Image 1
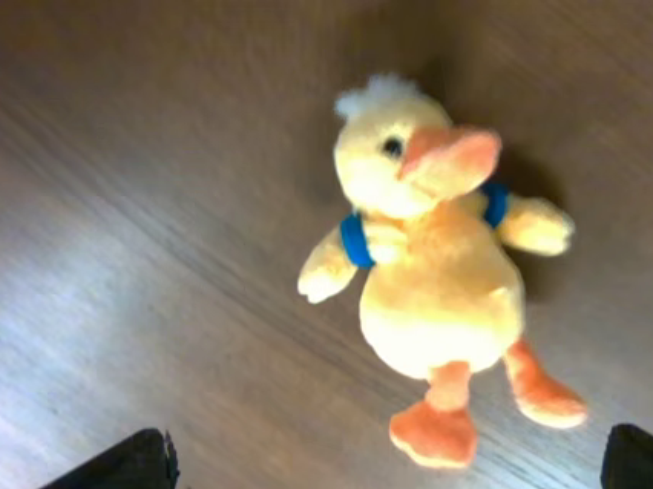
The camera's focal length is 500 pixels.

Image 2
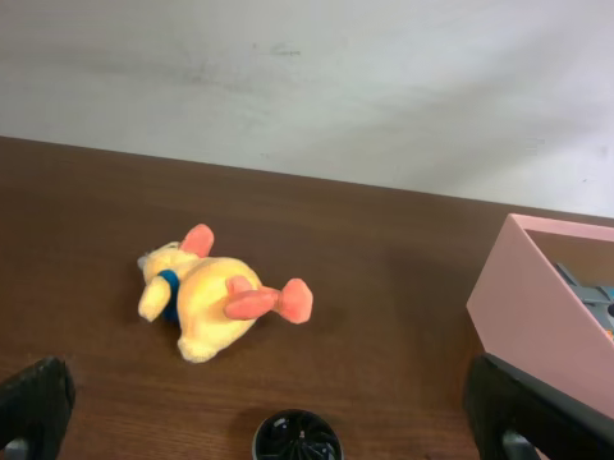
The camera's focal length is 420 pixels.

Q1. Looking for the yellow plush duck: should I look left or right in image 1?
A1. right

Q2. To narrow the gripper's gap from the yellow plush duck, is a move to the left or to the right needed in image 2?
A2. left

